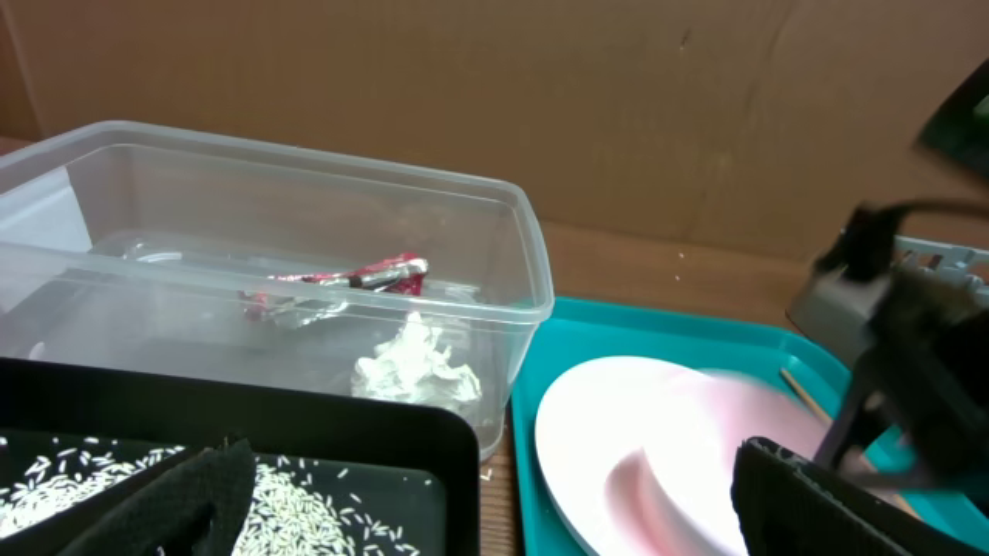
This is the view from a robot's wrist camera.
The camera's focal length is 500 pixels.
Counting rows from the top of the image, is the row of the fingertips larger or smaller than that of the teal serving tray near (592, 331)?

The row number is larger for the fingertips.

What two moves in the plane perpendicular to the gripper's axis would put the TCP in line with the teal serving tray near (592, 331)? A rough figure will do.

The in-plane displacement from the gripper axis to the teal serving tray near (592, 331) amounts to 8 centimeters right and 16 centimeters down.

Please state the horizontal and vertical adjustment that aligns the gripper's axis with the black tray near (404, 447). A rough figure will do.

In the tool frame, pointing the fingers straight at the black tray near (404, 447) calls for a shift of 5 centimeters left and 13 centimeters down.

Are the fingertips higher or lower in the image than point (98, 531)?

In the image, the fingertips appear higher than point (98, 531).

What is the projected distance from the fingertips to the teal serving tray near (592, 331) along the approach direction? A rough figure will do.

30 centimeters from the fingertips.

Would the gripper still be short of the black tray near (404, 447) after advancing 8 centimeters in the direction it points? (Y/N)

Y

